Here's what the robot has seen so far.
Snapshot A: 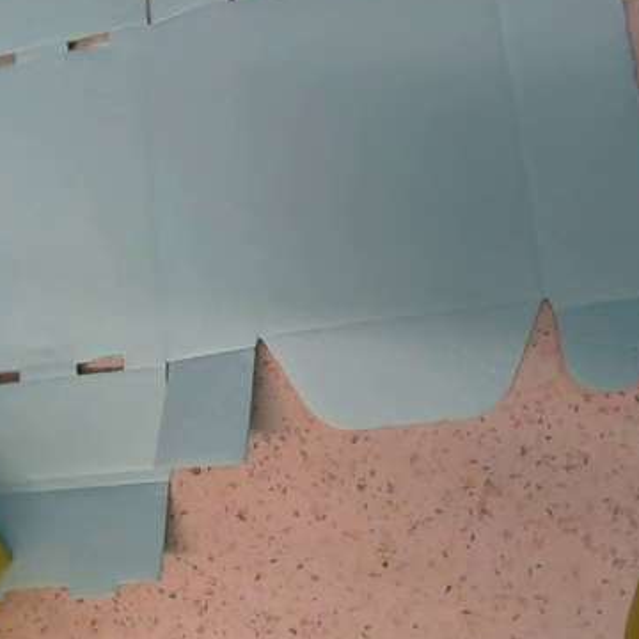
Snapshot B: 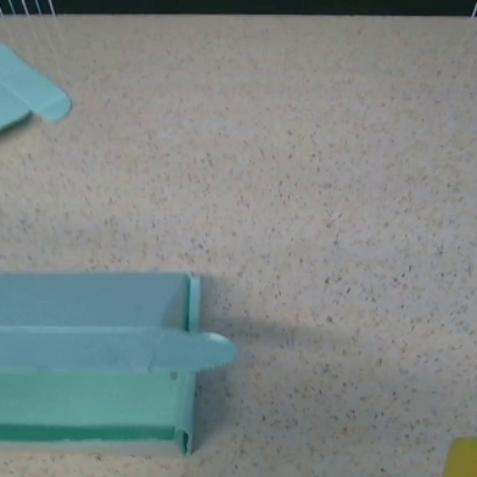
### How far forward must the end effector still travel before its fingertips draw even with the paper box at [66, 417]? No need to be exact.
Along the gripper's pointing direction, the paper box at [66, 417] lies ahead of the fingertips by 16 centimetres.

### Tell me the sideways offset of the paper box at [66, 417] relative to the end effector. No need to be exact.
For the fingers to line up with the paper box at [66, 417], the hand should shift 9 centimetres to the left.

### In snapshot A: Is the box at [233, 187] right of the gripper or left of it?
Relative to the gripper, the box at [233, 187] is on the left.

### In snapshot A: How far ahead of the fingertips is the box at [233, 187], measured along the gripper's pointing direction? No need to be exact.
Along the gripper's pointing direction, the box at [233, 187] lies ahead of the fingertips by 21 centimetres.

